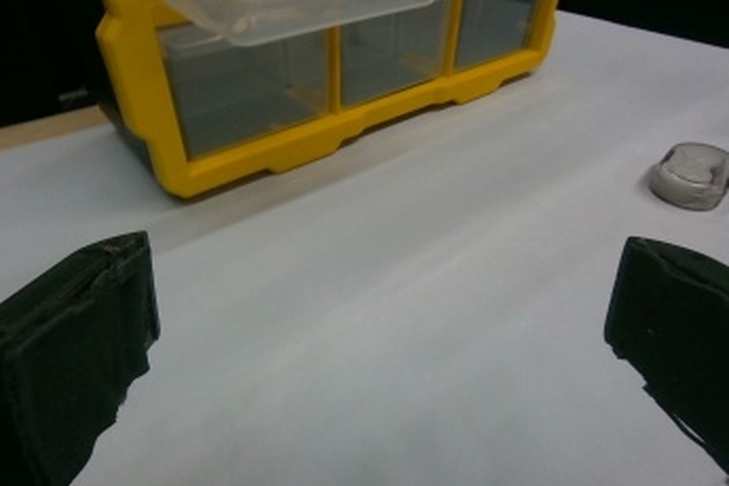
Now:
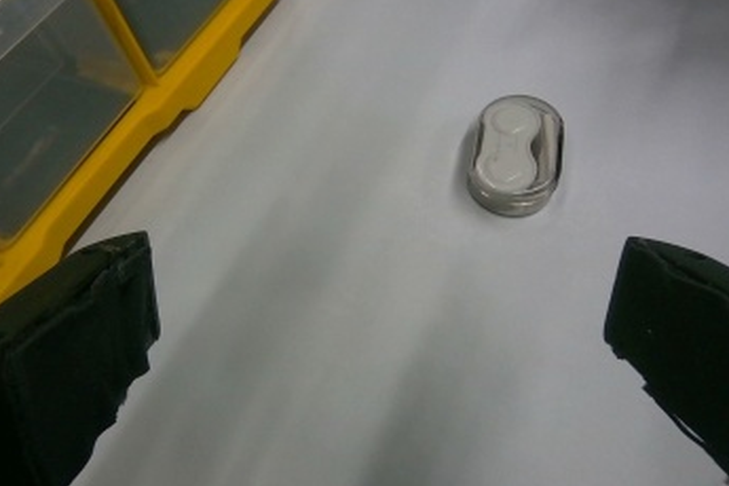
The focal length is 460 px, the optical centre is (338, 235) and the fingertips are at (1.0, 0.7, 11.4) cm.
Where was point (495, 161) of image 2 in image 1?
[679, 166]
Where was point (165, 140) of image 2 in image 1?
[435, 112]
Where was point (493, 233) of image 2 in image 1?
[664, 211]
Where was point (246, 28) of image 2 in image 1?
[507, 76]
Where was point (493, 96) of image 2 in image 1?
[687, 140]
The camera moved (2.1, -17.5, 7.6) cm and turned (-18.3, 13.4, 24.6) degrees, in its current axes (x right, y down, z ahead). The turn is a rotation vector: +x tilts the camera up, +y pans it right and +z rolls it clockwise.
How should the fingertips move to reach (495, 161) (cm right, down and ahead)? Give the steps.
Same point in image 1: (679, 166)
Lens distortion: small
Corrected for the turn = (679, 166) rotated by (18.3, -13.4, -24.6) degrees = (484, -96)
Disparity in y = -96 − 161 = -257 px
Pixels from centre = -96 − 235 = -331 px
Depth = (focal length × move down − pixels from centre × move ahead) / disparity = (460 × (-17.5) − (-331) × 7.6) / (-257) = (-8050 − (-2515.6)) / (-257) = -5534.4 / (-257) = 21.5 cm
Right of the camera = (x − centre x) × depth / focal length = (495 − 338) × 21.5 / 460 = 7.3 cm
Down from the camera = (y − centre y) × depth / focal length = (161 − 235) × 21.5 / 460 = -3.5 cm
Offset = (right, down, depth) − fingertips = (7.3, -3.5, 21.5) − (1.0, 0.7, 11.4) = (6.3, -4.2, 10.1) cm
Between the fingers? no
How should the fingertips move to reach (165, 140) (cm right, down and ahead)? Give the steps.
Same point in image 1: (435, 112)
Lens distortion: small
Corrected for the turn = (435, 112) rotated by (18.3, -13.4, -24.6) degrees = (231, -72)
Disparity in y = -72 − 140 = -212 px
Pixels from centre = -72 − 235 = -307 px
Depth = (focal length × move down − pixels from centre × move ahead) / disparity = (460 × (-17.5) − (-307) × 7.6) / (-212) = (-8050 − (-2333.2)) / (-212) = -5716.8 / (-212) = 27.0 cm
Right of the camera = (x − centre x) × depth / focal length = (165 − 338) × 27.0 / 460 = -10.2 cm
Down from the camera = (y − centre y) × depth / focal length = (140 − 235) × 27.0 / 460 = -5.6 cm
Offset = (right, down, depth) − fingertips = (-10.2, -5.6, 27.0) − (1.0, 0.7, 11.4) = (-11.2, -6.3, 15.6) cm
Between the fingers? no
